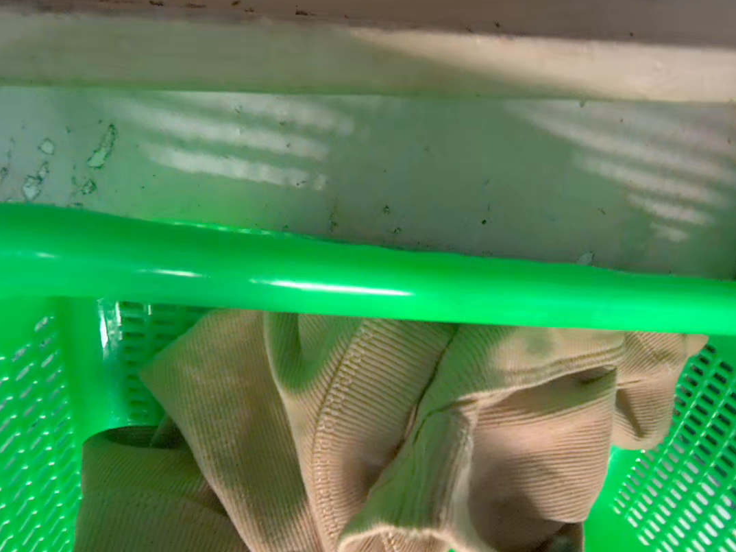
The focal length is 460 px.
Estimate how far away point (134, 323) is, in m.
0.18
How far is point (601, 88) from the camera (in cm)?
14.6
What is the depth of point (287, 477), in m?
0.17
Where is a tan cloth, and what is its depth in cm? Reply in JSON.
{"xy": [380, 445], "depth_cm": 13.8}
